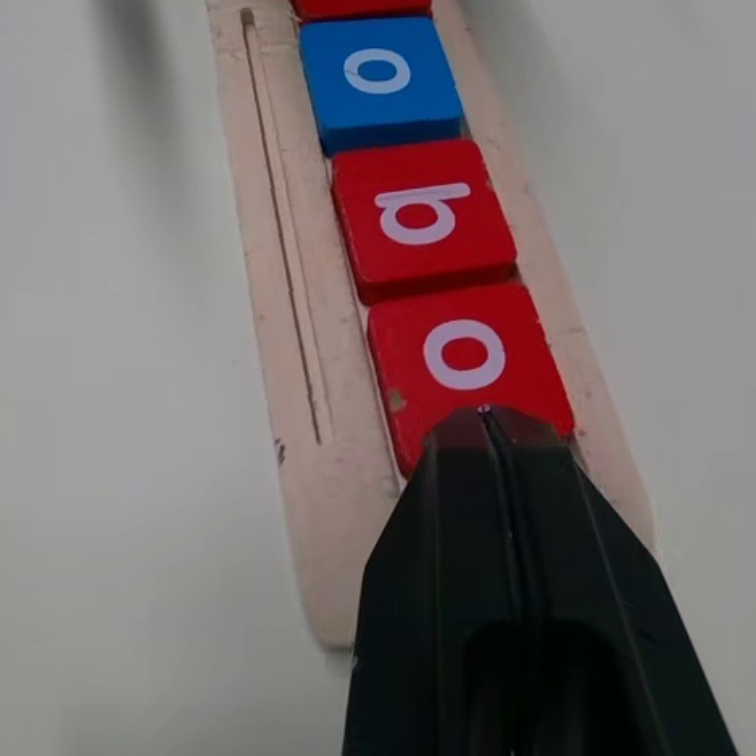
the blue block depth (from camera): 139 millimeters.
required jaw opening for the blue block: 32 millimeters.
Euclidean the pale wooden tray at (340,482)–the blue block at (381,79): 88 millimeters.
